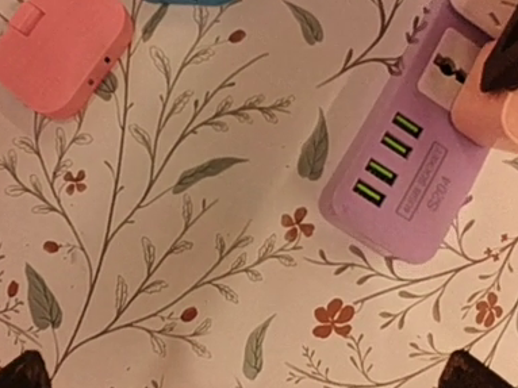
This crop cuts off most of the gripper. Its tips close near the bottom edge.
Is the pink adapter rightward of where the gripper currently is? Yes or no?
no
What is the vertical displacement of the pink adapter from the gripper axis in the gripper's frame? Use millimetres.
up 48 mm
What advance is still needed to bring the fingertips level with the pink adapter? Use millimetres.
137 mm
